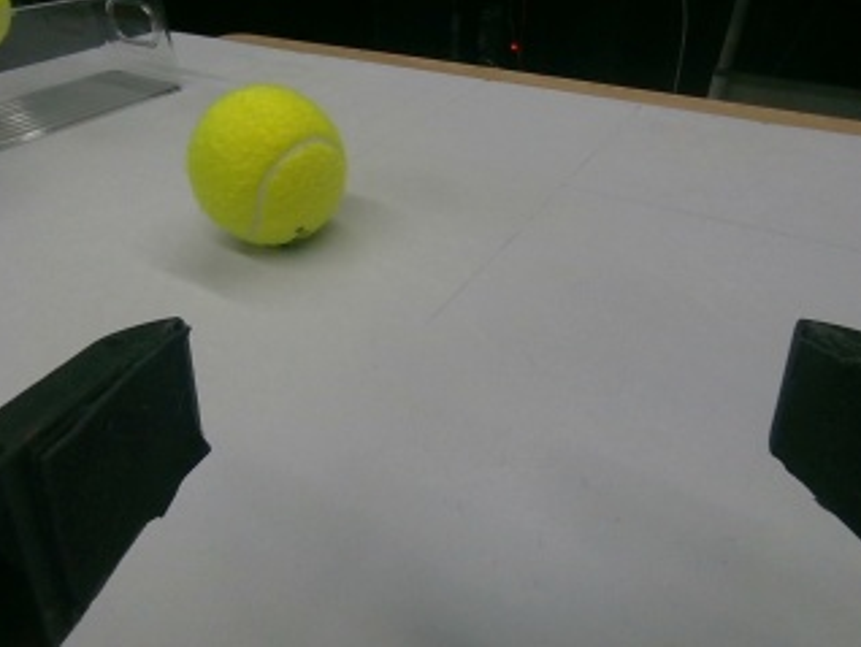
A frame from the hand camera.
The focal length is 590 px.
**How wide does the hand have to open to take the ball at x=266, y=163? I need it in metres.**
Best guess: 0.062 metres.

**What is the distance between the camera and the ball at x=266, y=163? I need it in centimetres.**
Somewhere near 22.5 centimetres.

